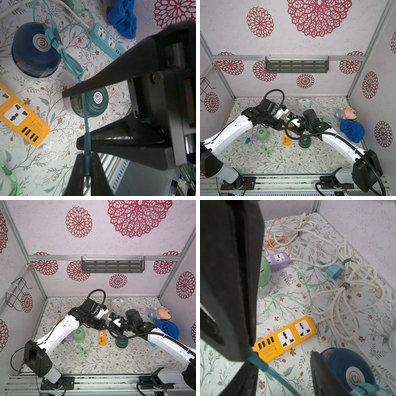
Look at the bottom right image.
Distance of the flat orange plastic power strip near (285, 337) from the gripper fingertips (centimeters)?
Approximately 18.2cm
